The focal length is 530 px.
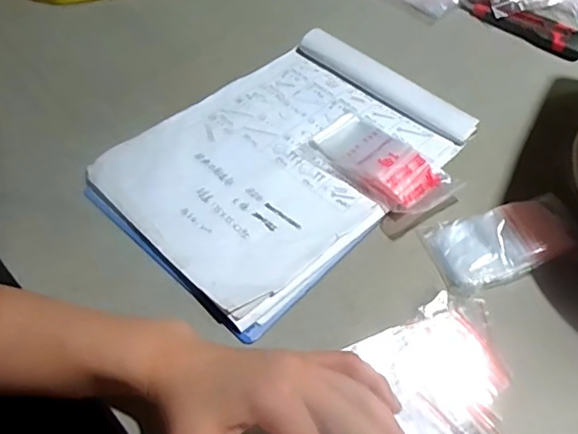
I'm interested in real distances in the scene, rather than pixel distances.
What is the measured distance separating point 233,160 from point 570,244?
29.5cm

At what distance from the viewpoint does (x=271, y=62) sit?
0.567 metres

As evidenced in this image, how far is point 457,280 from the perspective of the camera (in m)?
0.425

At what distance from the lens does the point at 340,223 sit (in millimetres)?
445

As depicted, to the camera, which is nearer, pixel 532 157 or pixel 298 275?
pixel 298 275

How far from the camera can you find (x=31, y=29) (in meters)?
0.632

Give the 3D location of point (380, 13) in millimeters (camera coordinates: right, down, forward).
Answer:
(112, -250, 650)

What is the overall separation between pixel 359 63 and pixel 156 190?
0.255 m

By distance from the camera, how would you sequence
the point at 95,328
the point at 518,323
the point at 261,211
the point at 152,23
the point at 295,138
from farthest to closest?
the point at 152,23
the point at 295,138
the point at 261,211
the point at 518,323
the point at 95,328

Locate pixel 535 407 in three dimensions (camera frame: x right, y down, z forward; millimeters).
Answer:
(173, 134, 371)

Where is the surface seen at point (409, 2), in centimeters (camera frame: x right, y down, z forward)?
(15.1, -27.0, 66.6)

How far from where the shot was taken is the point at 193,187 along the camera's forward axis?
464mm

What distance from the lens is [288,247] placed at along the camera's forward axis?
16.87 inches

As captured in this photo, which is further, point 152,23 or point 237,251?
point 152,23

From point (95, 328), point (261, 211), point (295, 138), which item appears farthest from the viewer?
point (295, 138)

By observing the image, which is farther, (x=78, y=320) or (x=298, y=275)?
(x=298, y=275)

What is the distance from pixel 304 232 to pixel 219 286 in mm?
84

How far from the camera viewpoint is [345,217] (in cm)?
45.0

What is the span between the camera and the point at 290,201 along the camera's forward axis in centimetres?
46.2

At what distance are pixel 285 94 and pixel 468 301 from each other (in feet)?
0.885

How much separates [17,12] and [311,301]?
51.6 centimetres

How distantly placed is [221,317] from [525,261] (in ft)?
0.802

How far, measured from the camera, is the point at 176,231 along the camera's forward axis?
0.434 meters
